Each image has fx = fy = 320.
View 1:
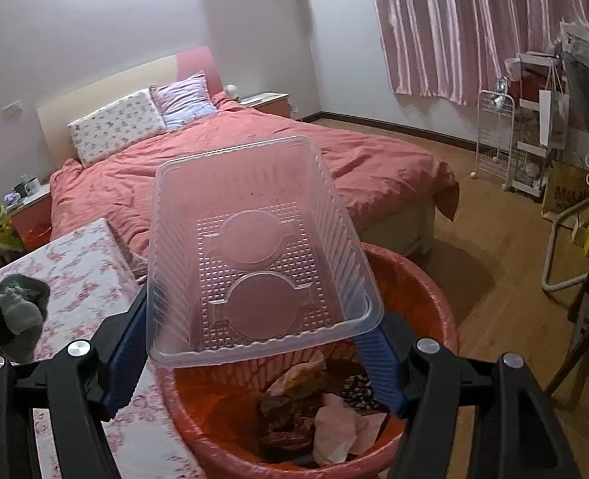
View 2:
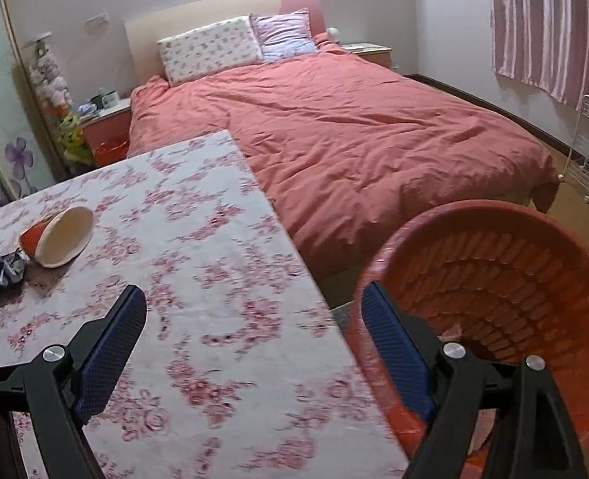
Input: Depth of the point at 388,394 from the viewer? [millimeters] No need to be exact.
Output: About 176 mm
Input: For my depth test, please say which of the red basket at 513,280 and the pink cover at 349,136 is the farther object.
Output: The pink cover
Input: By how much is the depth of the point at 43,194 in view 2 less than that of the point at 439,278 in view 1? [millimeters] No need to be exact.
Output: 804 mm
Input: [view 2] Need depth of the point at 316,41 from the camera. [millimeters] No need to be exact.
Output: About 2037 mm
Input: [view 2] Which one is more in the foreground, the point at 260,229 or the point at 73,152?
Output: The point at 260,229
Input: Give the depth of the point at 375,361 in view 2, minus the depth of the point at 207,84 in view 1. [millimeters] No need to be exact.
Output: -2048 mm
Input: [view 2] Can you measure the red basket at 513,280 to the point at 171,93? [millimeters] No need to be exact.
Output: About 1852 mm
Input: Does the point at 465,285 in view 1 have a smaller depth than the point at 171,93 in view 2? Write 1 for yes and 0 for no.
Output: 1
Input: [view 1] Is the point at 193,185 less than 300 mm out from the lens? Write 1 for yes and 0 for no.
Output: 1
